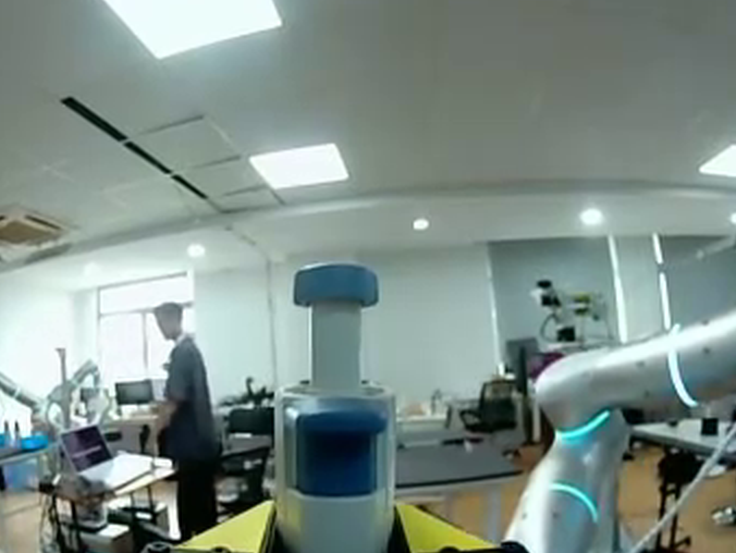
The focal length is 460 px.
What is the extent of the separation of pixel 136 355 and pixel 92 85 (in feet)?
14.520

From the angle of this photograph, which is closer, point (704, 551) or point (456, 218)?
point (704, 551)

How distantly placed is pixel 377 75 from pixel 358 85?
13.5 cm

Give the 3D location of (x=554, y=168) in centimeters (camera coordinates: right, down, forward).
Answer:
(154.0, -92.2, 356.1)

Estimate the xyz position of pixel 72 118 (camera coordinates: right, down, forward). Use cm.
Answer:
(-158.3, -93.2, 207.1)

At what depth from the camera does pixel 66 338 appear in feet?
17.186

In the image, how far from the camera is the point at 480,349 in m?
5.216

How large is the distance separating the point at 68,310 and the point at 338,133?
4.808m

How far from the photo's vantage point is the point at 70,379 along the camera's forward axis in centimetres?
268.4

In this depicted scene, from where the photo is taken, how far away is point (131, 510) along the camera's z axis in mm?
2224

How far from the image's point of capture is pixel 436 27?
6.207 feet

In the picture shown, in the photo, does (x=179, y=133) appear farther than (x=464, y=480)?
Yes

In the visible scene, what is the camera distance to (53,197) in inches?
115.26

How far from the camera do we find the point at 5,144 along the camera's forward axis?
206.0cm

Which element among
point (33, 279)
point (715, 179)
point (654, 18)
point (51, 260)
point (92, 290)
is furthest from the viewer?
point (92, 290)

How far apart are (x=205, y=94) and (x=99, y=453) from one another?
196.2cm

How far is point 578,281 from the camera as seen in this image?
536.2cm

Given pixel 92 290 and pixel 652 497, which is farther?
pixel 92 290

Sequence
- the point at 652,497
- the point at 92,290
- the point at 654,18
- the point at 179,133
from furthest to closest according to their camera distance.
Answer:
the point at 92,290, the point at 652,497, the point at 179,133, the point at 654,18

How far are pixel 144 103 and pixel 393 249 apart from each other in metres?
3.668

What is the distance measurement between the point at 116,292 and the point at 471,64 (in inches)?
210.65

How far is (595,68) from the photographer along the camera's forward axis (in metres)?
2.142

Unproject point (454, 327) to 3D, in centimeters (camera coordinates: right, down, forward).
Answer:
(99.5, 57.7, 526.2)
